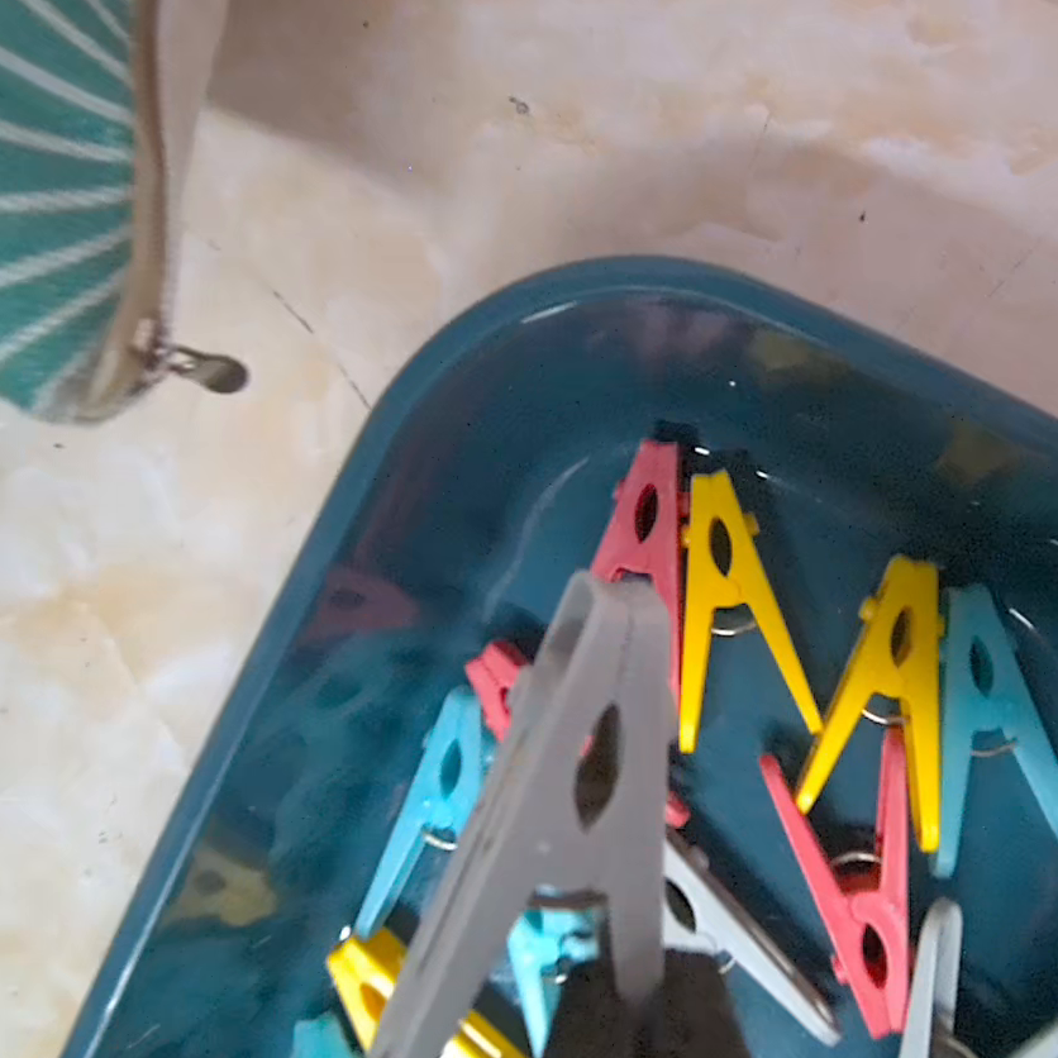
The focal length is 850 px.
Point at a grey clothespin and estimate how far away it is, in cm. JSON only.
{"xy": [570, 819], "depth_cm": 9.2}
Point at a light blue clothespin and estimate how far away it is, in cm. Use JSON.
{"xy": [983, 708], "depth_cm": 17.9}
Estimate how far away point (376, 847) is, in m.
0.196
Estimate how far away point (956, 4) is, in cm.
20.3
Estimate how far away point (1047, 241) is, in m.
0.196
